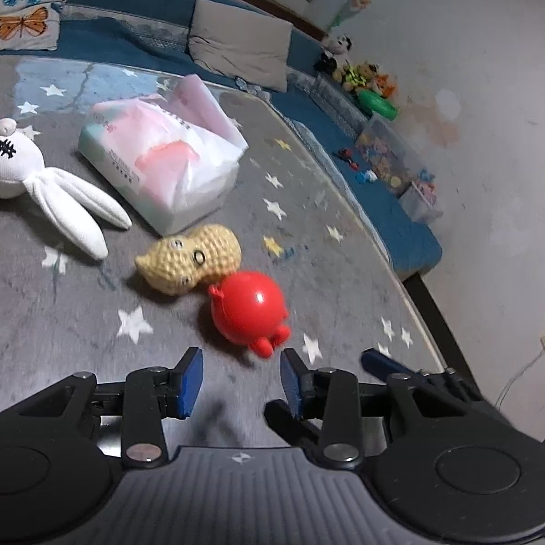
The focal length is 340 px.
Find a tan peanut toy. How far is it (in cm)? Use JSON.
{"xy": [190, 264], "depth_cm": 20.7}
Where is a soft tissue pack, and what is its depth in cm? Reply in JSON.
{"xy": [168, 164], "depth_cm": 22.7}
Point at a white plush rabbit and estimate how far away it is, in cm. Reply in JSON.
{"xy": [14, 173], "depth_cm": 17.3}
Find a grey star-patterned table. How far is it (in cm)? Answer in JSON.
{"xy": [50, 314], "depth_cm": 17.9}
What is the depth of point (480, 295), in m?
1.52
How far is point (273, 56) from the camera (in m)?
1.60
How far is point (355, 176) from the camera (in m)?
1.46
